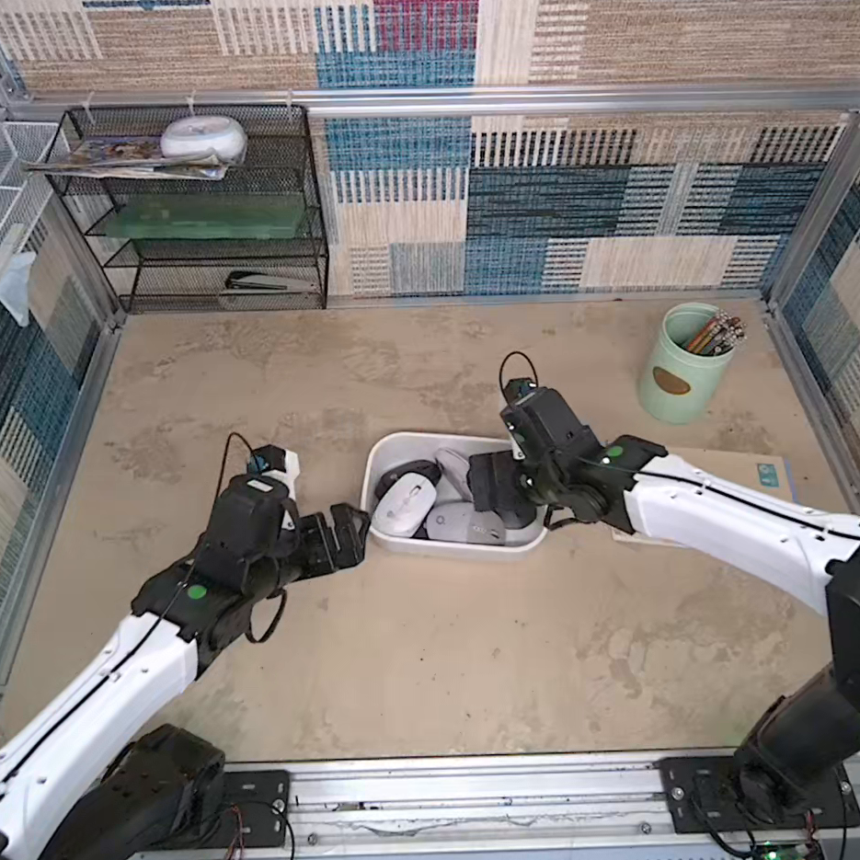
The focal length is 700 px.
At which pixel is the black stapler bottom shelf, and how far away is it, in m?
(262, 280), 1.116 m
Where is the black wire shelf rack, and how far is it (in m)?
(162, 253), 1.171 m
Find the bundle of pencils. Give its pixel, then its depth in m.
(721, 333), 0.941 m
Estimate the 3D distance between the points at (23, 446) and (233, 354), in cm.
33.3
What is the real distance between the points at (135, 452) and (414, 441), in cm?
42.8
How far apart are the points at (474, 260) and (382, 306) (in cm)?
18.6
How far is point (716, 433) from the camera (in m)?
1.055
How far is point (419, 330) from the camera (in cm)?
119.2
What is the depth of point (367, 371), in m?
1.141
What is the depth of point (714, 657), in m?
0.850
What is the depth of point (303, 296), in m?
1.094
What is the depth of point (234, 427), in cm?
106.7
